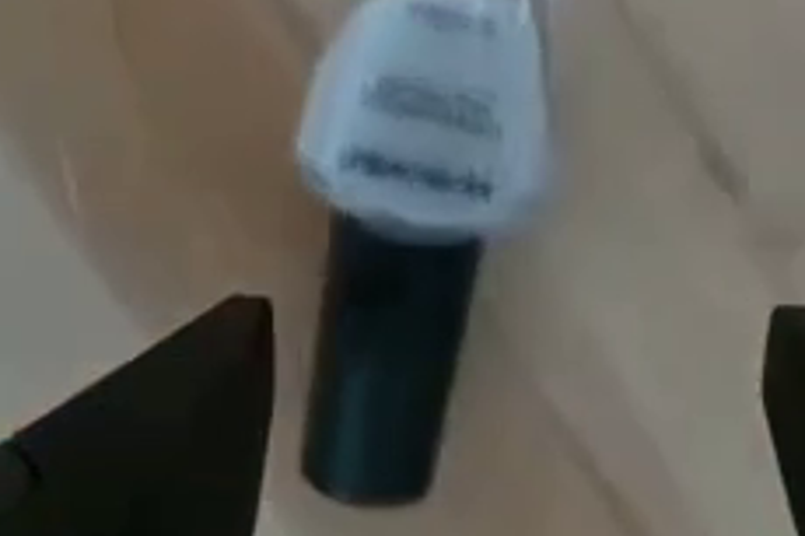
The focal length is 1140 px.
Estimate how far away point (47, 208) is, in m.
0.131
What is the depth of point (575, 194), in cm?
13.3
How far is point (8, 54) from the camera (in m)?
0.126
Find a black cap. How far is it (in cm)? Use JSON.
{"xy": [400, 285], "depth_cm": 11.8}
